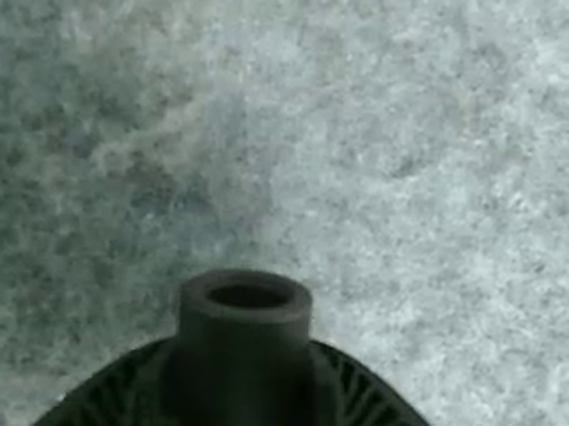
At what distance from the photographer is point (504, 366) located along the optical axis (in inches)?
6.49

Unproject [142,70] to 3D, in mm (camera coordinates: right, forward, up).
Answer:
(-28, 158, 28)

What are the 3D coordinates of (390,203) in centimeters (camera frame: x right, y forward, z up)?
(2.2, 16.5, 0.2)

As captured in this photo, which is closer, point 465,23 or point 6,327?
point 6,327

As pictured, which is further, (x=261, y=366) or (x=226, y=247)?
(x=226, y=247)

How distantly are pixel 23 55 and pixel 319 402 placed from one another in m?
0.089

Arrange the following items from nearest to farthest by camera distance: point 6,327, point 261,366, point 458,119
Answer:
point 261,366 → point 6,327 → point 458,119

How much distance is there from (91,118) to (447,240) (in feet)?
0.250

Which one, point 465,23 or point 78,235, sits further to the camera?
point 465,23

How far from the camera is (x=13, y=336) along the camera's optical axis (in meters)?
0.145

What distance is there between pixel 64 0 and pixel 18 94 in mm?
21

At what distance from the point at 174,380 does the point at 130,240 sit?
1.81 inches

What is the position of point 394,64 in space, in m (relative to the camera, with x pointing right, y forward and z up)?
(0.023, 0.170, 0.032)

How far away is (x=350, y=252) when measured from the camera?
16.1 centimetres

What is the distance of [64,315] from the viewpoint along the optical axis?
0.148 m

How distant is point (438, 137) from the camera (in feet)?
0.556

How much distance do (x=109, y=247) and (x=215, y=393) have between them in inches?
2.05

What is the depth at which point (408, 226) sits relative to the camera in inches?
6.49

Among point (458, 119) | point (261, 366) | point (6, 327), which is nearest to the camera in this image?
point (261, 366)

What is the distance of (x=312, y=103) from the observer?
165 mm

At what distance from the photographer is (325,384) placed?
0.370ft

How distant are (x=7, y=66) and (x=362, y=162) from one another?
0.072 meters

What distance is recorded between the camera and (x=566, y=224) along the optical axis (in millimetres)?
173
